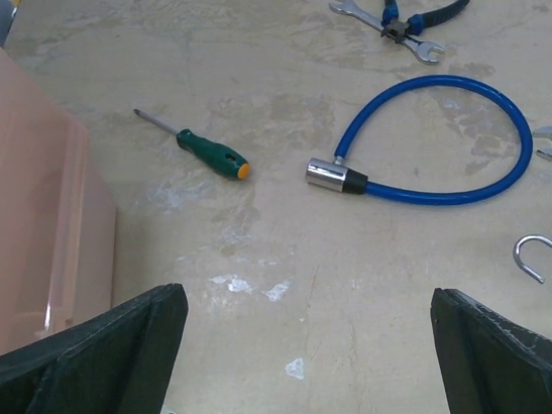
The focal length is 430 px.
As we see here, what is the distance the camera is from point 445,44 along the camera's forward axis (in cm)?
54.0

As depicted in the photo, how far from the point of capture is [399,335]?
364mm

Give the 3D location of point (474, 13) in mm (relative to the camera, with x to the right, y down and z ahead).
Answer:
(270, -263, 567)

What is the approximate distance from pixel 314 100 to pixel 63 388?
0.458 metres

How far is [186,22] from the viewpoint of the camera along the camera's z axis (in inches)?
23.06

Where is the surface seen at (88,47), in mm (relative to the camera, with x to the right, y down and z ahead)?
(-228, -195, 571)

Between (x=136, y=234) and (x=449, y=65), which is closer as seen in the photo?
(x=136, y=234)

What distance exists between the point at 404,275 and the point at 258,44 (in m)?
0.343

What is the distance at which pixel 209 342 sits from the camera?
0.376 metres

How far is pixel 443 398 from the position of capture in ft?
1.099

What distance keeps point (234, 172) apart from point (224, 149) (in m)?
0.026

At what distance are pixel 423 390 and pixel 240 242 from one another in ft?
0.689

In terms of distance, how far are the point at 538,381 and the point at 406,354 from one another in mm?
310

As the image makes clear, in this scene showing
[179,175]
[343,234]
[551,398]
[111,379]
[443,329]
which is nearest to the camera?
[551,398]

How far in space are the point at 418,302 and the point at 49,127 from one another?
32.0 cm

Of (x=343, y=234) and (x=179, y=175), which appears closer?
(x=343, y=234)

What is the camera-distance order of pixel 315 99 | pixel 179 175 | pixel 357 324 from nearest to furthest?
pixel 357 324 < pixel 179 175 < pixel 315 99

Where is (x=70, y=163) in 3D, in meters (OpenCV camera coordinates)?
(-0.146, -0.031, 0.333)

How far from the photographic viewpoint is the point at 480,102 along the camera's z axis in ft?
1.604

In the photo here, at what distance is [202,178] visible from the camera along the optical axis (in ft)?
1.513

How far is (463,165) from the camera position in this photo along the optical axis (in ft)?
1.467

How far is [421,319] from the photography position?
0.369m

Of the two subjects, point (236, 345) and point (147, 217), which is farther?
point (147, 217)
